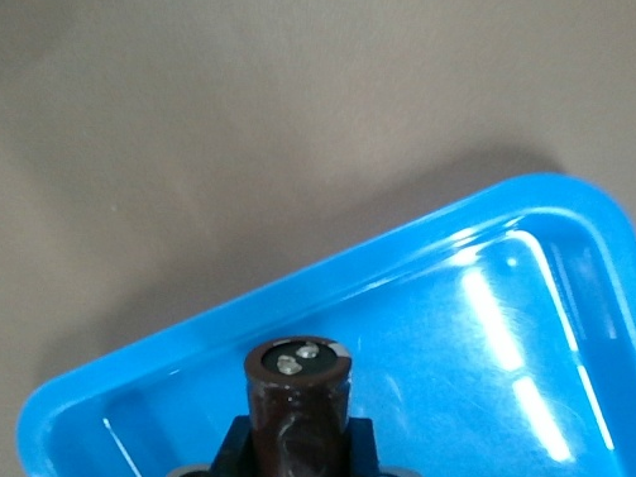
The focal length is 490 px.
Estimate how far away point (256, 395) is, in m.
0.130
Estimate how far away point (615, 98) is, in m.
0.186
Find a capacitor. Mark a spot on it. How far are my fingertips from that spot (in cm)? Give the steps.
Where the fingertips would meet: pixel (302, 462), depth ≈ 16.4 cm
Capacitor: pixel (300, 454), depth ≈ 12.9 cm
Ahead = object depth - fingertip depth = 12.9 - 16.4 = -3.5 cm
Right of the fingertips ≈ 0.2 cm
Down from the fingertips ≈ -1.5 cm
Total distance = sqrt(ahead^2 + right^2 + down^2) = sqrt((-3.5)^2 + 0.2^2 + (-1.5)^2) = 3.8 cm
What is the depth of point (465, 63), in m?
0.186
